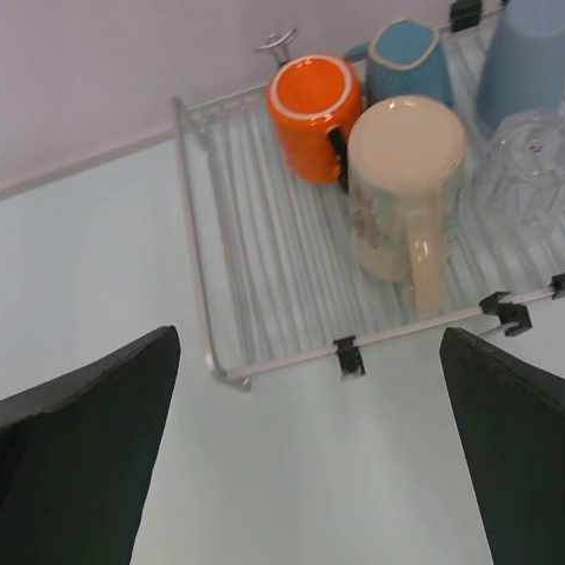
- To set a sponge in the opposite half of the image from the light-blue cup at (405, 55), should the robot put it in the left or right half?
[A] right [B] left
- B
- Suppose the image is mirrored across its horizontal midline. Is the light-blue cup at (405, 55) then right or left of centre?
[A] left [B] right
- B
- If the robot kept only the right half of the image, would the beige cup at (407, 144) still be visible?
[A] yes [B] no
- A
